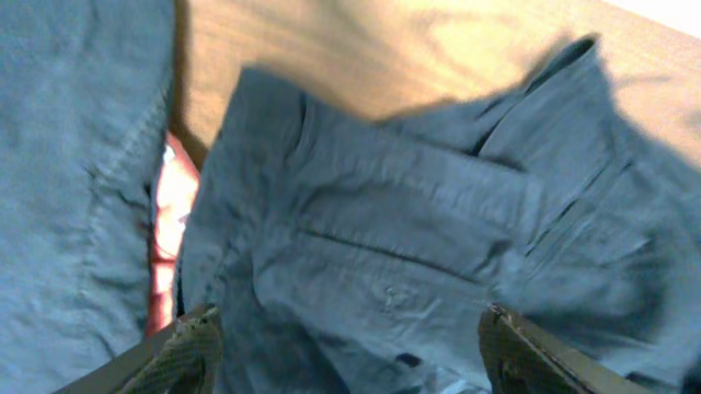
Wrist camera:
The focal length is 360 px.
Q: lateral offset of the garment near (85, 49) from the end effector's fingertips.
left: 16.2 centimeters
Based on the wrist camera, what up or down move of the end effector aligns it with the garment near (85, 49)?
up: 5.9 centimeters
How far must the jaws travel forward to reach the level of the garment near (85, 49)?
16.0 centimeters
